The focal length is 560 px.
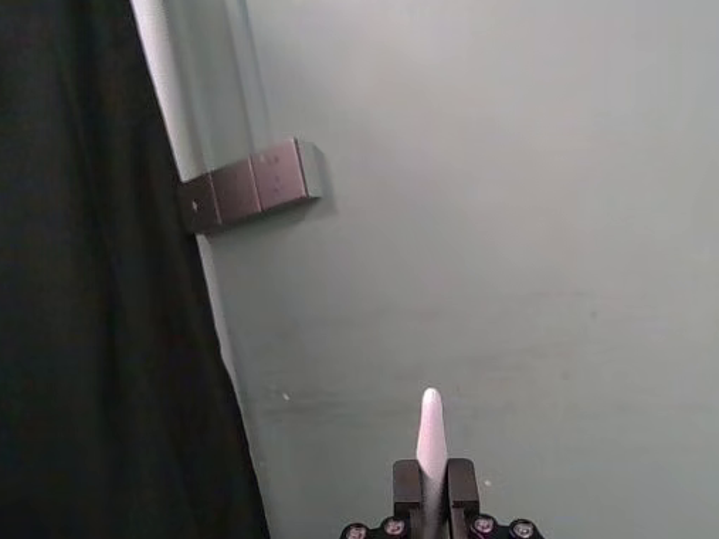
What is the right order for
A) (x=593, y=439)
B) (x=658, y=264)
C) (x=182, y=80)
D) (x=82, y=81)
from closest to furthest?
(x=658, y=264) → (x=593, y=439) → (x=82, y=81) → (x=182, y=80)

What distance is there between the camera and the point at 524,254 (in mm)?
688

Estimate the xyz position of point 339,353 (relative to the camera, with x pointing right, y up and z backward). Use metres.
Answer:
(-0.029, -0.128, -0.855)

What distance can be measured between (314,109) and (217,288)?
0.353 metres

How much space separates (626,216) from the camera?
0.620m

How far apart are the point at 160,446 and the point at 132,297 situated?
24.0 centimetres

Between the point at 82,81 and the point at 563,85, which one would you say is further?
the point at 82,81

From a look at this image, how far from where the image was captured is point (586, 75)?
626 millimetres

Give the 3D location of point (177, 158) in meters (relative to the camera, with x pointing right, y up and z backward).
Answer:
(-0.302, 0.186, -0.952)

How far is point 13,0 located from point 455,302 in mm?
774

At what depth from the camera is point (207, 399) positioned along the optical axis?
3.033ft

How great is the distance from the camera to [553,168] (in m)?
0.657

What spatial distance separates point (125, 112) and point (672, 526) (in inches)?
38.37

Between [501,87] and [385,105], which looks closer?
[501,87]

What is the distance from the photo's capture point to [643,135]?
60.1cm

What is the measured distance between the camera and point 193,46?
935mm

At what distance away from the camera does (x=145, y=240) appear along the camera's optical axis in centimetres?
91.9

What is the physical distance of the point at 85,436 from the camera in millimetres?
853

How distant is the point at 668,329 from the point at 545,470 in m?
0.239

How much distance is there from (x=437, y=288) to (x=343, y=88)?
31.4 cm

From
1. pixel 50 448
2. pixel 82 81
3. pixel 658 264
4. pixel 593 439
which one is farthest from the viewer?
pixel 82 81

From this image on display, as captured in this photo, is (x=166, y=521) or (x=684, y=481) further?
(x=166, y=521)

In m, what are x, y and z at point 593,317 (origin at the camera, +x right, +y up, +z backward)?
(0.280, -0.057, -0.652)
